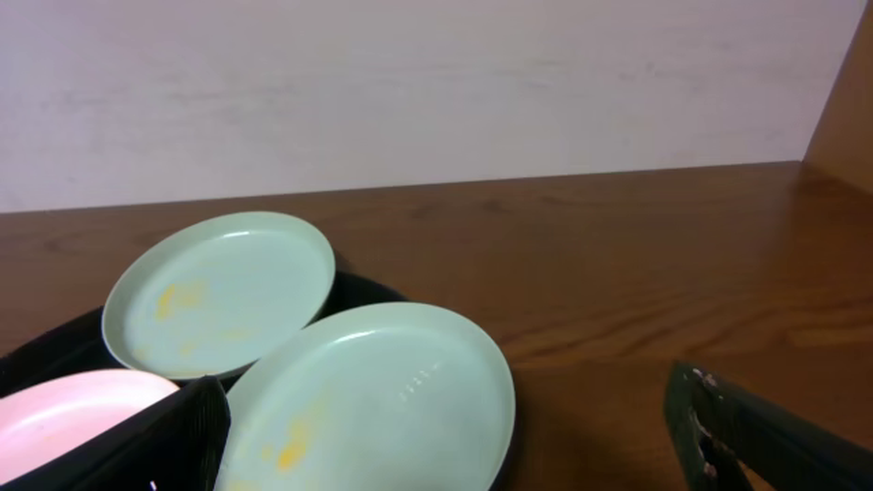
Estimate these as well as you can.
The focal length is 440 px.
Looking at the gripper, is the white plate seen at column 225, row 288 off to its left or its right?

left

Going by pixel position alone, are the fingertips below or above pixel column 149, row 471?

above

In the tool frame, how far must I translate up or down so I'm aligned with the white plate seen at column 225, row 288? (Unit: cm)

13.2 down

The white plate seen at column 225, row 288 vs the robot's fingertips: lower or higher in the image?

higher

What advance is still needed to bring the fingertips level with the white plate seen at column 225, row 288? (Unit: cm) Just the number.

27.5

